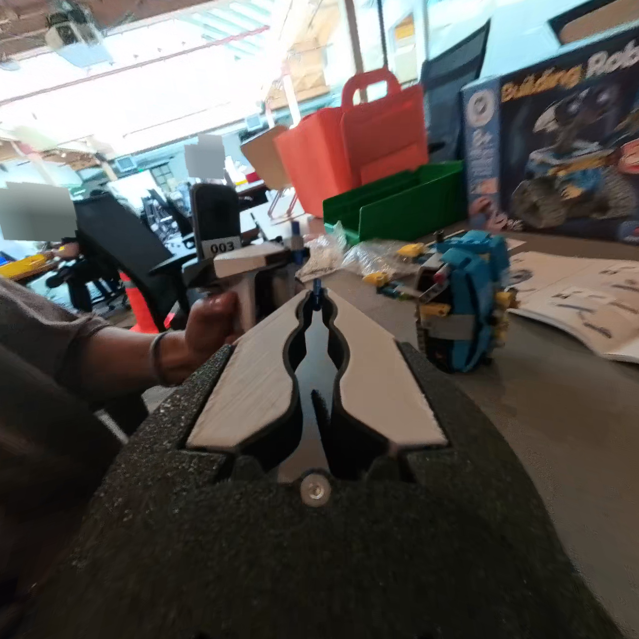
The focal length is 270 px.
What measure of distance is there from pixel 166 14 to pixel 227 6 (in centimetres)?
112.4

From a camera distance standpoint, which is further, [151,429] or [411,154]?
[411,154]

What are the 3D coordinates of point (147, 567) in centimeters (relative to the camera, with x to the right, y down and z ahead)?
(-2.7, 3.9, 4.2)

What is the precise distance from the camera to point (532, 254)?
38.0 centimetres

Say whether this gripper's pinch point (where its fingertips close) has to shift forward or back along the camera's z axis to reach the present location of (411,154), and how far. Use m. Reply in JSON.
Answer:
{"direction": "forward", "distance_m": 0.546}

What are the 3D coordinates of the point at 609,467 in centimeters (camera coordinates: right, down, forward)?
(18.0, 9.2, 16.6)

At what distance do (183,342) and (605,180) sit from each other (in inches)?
21.46

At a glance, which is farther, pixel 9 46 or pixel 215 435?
pixel 9 46

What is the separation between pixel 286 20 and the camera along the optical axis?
4.529 metres

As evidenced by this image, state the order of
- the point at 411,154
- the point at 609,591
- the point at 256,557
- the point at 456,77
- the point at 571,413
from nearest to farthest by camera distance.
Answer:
the point at 256,557 → the point at 609,591 → the point at 571,413 → the point at 411,154 → the point at 456,77

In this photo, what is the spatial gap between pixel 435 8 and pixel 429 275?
662.0cm

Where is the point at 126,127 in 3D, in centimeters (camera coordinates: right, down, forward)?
(-344.3, -342.5, 479.4)

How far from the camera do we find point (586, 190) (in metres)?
0.349

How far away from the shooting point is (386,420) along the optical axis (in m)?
0.069

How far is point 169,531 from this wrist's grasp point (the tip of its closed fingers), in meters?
0.121

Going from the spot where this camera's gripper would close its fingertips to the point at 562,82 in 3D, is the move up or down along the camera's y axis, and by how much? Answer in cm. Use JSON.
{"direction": "up", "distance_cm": 26.4}

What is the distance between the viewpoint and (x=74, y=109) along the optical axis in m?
4.478

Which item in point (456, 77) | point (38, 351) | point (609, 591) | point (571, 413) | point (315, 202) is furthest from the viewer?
point (456, 77)

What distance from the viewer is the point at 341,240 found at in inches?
21.56

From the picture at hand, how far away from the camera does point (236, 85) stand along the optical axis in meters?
4.930

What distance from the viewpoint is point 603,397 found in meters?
0.201

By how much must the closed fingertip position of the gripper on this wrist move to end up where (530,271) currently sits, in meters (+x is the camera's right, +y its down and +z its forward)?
(0.272, -0.047, 0.192)

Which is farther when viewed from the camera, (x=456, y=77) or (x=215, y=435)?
(x=456, y=77)

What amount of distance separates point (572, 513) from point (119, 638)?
8.65 inches

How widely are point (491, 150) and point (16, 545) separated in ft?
2.322

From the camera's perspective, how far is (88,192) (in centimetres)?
498.8

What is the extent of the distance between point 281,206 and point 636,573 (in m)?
1.404
